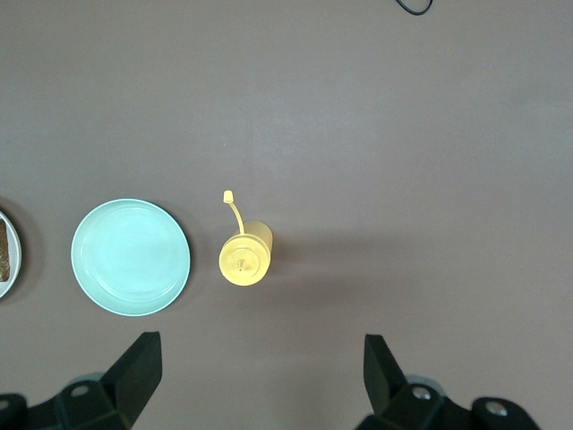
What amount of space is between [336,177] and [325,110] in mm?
110

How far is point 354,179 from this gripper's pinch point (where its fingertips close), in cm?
44.4

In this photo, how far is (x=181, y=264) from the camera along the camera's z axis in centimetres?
58.1

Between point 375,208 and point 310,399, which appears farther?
point 310,399

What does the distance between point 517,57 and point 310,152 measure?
363 millimetres

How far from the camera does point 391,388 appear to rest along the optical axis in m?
0.113

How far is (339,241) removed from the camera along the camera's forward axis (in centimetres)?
58.5

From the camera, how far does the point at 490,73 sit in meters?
0.553

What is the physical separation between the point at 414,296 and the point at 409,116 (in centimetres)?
30.3

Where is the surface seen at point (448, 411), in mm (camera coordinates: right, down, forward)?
(47, 58, 101)

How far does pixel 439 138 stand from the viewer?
22.26 inches

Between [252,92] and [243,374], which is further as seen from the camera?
[243,374]

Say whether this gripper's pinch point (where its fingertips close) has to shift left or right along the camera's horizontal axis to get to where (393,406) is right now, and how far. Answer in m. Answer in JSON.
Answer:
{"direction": "right", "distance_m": 0.041}

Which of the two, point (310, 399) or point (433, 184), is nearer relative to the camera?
point (433, 184)

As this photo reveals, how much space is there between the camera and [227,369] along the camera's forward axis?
61.5 cm

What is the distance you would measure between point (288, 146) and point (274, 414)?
477 mm

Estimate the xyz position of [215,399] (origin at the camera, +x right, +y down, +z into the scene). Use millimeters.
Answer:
(-133, 331, 622)

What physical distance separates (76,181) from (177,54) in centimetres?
27.2

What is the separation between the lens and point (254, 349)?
0.610 m

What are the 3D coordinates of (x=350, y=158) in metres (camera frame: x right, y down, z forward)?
(0.102, -0.096, 0.571)

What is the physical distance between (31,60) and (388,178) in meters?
0.615

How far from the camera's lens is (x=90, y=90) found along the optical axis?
56.5 cm

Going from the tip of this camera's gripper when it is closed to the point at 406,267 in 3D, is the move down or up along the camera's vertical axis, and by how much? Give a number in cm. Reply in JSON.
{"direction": "down", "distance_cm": 2.7}

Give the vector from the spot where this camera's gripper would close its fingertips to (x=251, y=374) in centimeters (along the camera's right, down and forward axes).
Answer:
(-5.6, 22.1, 45.1)

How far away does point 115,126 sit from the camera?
571 millimetres
